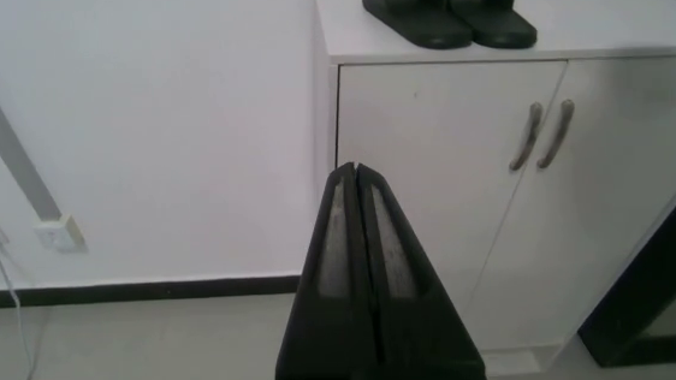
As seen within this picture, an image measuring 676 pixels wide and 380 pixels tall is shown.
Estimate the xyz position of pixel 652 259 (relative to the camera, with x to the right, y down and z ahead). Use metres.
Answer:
(0.541, 0.119, 0.681)

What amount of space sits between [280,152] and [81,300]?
0.599 m

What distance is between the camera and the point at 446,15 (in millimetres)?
397

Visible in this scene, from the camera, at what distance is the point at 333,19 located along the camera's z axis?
0.411 m

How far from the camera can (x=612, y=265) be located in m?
0.597

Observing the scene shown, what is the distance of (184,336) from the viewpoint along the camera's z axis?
0.830 meters

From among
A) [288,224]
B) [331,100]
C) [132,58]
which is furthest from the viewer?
[288,224]

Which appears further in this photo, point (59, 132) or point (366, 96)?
point (59, 132)

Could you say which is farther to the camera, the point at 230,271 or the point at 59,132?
the point at 230,271

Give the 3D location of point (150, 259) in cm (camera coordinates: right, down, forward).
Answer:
(-39.7, 14.6, 80.7)

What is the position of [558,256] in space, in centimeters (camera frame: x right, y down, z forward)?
(31.6, 9.6, 56.6)

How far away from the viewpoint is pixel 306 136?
26.11 inches

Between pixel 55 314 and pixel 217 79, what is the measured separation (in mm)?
681

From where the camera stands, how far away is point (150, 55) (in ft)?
1.819

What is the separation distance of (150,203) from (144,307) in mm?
300

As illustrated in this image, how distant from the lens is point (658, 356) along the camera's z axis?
85.0cm

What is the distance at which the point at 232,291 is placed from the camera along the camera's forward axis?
89.3 cm

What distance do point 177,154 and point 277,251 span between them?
0.301 metres

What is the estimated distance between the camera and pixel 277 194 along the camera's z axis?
73.3 centimetres

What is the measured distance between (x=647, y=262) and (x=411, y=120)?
590 mm

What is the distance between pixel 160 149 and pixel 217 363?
459 mm

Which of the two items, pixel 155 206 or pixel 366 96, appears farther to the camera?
pixel 155 206

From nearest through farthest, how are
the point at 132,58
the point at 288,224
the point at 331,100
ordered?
1. the point at 331,100
2. the point at 132,58
3. the point at 288,224
